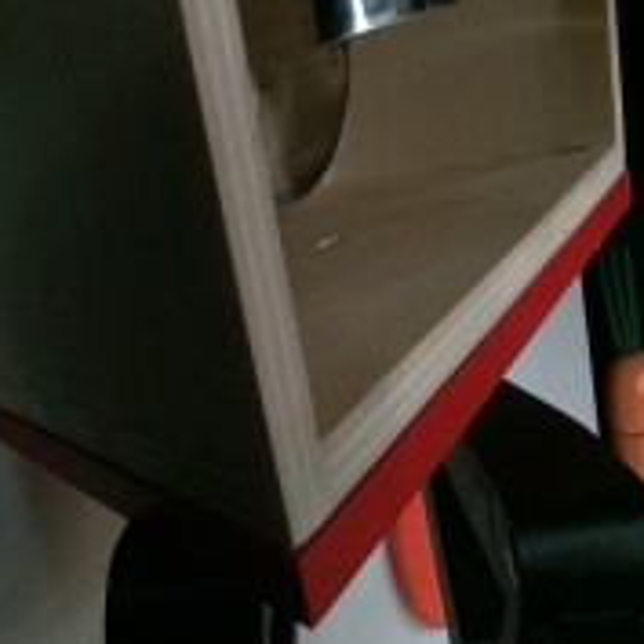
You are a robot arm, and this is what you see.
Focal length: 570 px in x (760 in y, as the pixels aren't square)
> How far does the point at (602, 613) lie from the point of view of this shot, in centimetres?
Roughly 7.1 centimetres from the viewpoint.
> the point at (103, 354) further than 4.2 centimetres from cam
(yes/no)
Yes.
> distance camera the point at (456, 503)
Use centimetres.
That's 11.8 centimetres.
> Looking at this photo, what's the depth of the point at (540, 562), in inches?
It's about 2.8 inches away.
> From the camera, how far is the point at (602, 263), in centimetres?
33.9 centimetres, roughly.
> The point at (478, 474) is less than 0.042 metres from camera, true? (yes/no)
No.
